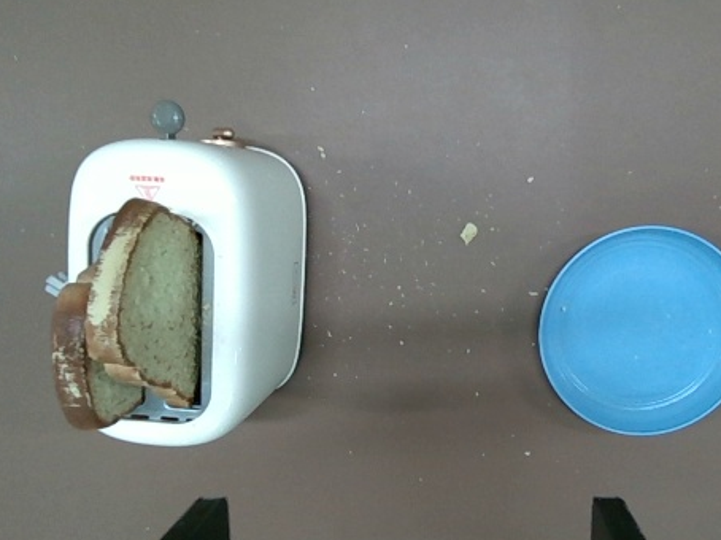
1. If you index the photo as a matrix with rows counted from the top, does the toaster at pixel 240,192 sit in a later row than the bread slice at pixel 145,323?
no
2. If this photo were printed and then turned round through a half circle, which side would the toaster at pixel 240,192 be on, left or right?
right
